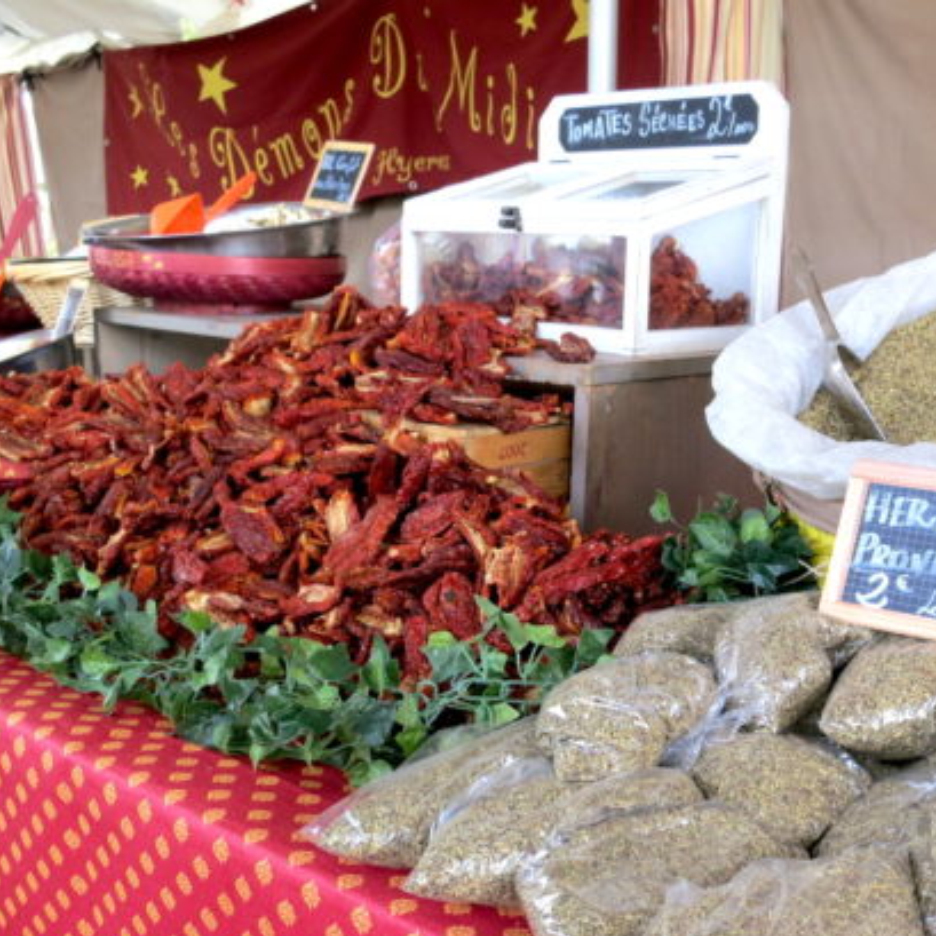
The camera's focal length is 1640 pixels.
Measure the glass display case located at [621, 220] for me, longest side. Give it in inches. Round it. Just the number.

19

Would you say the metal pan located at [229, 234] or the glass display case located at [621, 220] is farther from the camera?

metal pan

